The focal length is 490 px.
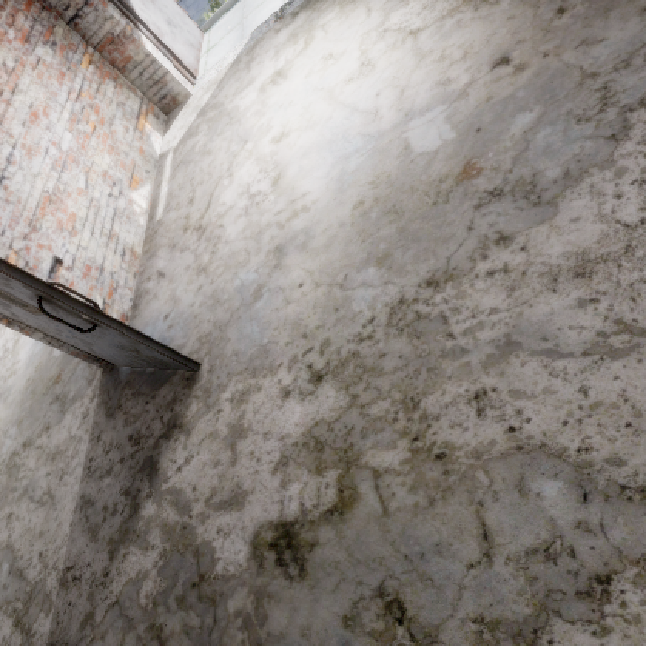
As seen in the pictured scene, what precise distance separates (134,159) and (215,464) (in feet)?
13.4

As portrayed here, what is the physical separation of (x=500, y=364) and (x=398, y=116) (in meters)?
2.14

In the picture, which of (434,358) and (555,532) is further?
(434,358)

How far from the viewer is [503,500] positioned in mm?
2234

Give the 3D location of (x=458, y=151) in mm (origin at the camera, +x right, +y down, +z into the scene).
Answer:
(826, -1078, 3261)

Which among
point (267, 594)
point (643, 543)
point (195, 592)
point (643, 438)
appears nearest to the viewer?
point (643, 543)

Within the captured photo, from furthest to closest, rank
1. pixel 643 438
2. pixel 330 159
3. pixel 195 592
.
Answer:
pixel 330 159
pixel 195 592
pixel 643 438

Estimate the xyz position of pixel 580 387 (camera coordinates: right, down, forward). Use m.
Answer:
(1.07, 0.28, 2.28)

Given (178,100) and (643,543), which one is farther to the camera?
(178,100)

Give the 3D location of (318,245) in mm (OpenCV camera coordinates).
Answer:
(-56, -561, 3615)

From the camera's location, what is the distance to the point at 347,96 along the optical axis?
13.9 feet

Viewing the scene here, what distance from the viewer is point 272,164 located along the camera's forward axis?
4.46 m

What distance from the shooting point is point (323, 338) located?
3.20 meters

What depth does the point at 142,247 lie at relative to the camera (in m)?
5.24

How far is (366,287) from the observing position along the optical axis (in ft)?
10.5

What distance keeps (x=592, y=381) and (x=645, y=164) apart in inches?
43.7

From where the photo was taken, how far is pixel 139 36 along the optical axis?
5730 millimetres

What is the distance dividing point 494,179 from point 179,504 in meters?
2.85

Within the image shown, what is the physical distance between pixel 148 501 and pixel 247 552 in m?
1.04

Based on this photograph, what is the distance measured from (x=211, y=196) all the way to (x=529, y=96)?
9.45ft

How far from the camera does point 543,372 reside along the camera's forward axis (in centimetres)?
239

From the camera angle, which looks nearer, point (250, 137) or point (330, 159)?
point (330, 159)

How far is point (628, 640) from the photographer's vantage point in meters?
1.84
